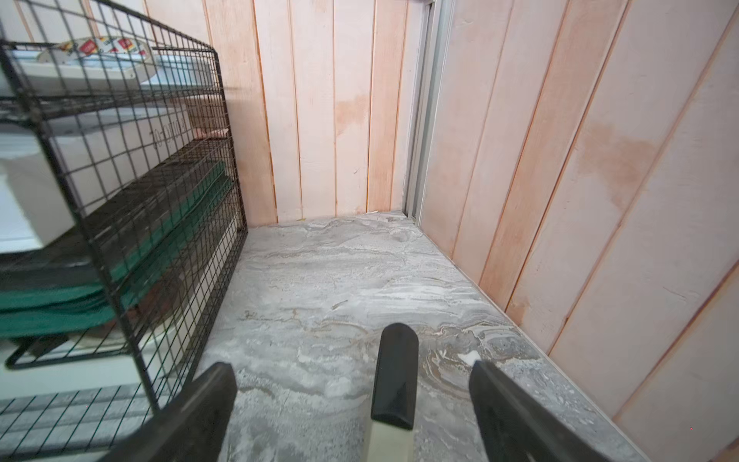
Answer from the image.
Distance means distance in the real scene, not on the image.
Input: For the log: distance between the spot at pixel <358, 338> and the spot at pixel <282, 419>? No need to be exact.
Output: about 4 inches
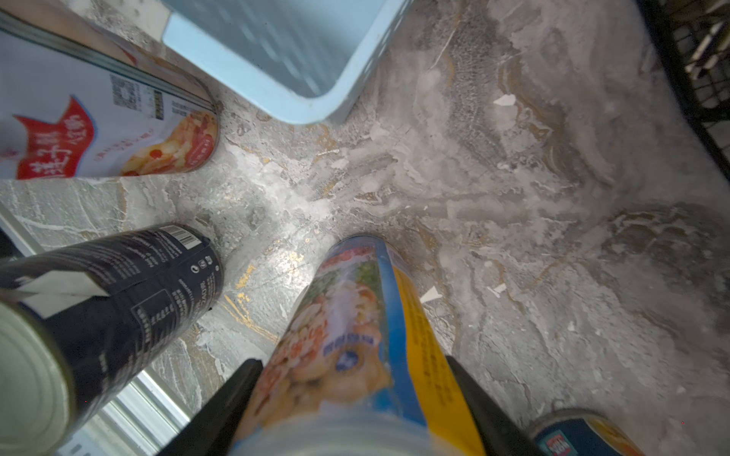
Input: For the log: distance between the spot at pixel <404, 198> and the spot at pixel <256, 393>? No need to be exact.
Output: about 5 inches
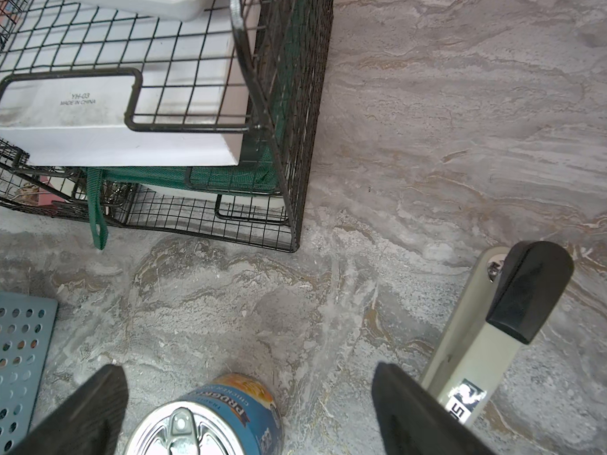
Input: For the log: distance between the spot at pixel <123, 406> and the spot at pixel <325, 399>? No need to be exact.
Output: about 9 inches
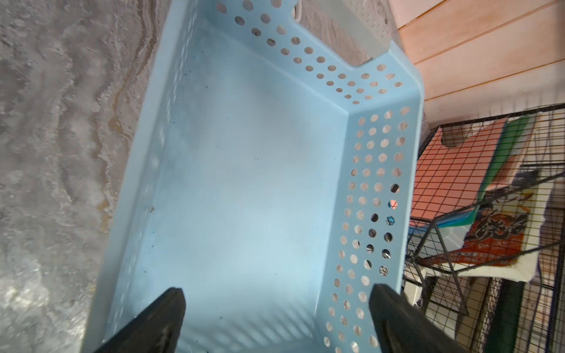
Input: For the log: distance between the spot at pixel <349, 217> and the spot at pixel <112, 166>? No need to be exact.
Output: about 9 inches
